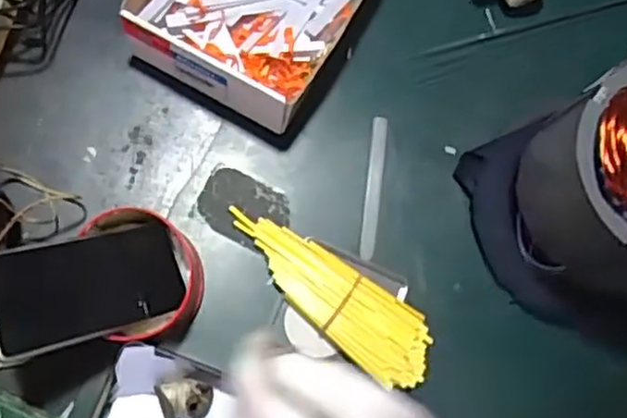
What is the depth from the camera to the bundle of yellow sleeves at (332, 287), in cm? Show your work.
Opposite edges: (229, 212), (428, 353)
True size across the view: about 20.4 cm
Apparent size = sqrt((428 - 229)^2 + (353 - 212)^2) = 244 px
Focal length: about 680 px
Depth = focal length * true size / apparent size = 680 * 20.4 / 244 = 56.9 cm
